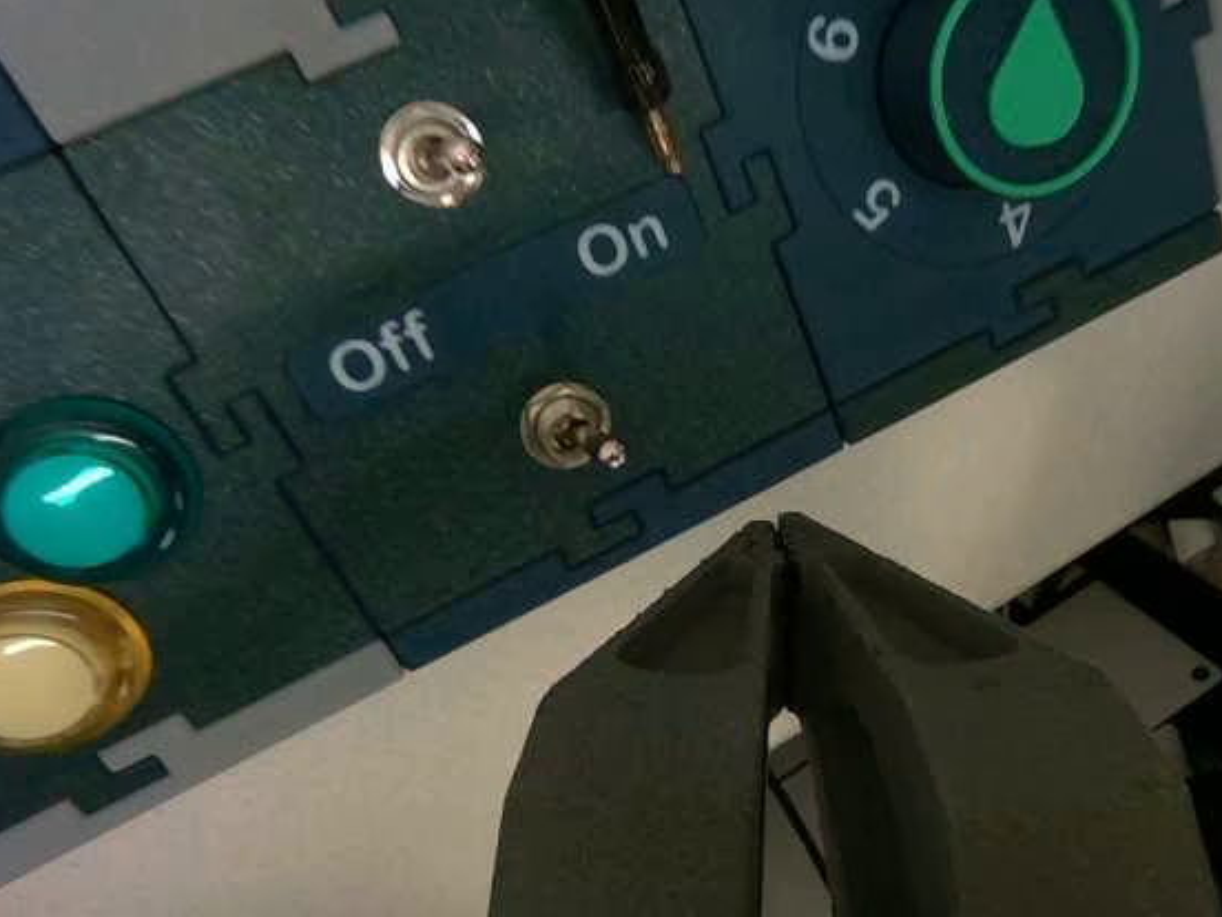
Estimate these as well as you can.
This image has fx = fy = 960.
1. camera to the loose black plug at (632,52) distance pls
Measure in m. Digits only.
0.149
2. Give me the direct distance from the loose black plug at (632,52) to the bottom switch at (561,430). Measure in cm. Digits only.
6.9
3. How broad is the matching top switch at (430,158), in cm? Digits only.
1.7
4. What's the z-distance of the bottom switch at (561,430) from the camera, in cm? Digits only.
17.9
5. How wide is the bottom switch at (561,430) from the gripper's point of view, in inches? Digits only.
0.6
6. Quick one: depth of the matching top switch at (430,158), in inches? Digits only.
6.3
